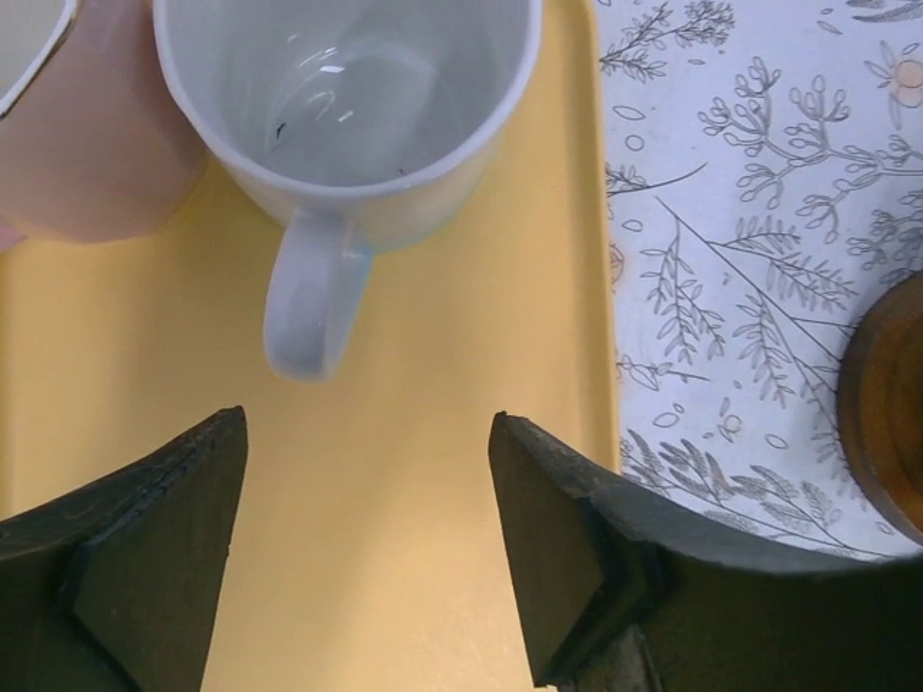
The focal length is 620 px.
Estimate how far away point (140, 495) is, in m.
0.09
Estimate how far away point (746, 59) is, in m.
0.22
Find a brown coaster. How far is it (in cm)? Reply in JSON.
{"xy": [919, 338], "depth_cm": 20.7}
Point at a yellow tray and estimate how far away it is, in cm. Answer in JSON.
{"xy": [367, 597], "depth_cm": 21.8}
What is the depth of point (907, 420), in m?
0.21
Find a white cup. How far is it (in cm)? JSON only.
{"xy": [349, 97], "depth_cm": 22.4}
